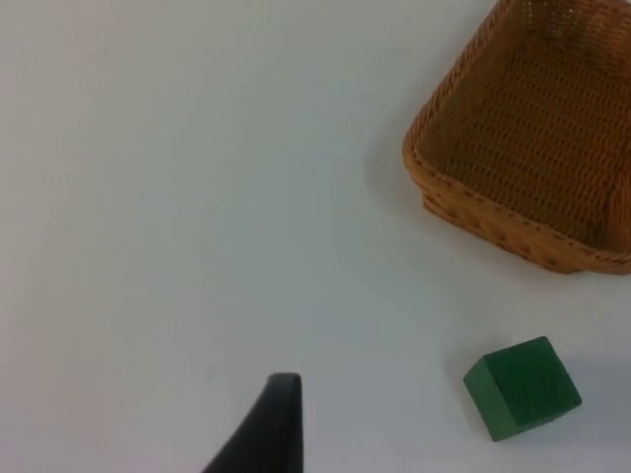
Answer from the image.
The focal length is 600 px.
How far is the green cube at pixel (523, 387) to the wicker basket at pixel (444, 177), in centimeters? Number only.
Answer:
15.6
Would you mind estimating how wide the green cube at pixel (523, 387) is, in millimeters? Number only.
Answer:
65
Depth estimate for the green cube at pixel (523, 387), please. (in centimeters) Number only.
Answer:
38.5
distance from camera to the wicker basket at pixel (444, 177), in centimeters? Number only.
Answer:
44.4
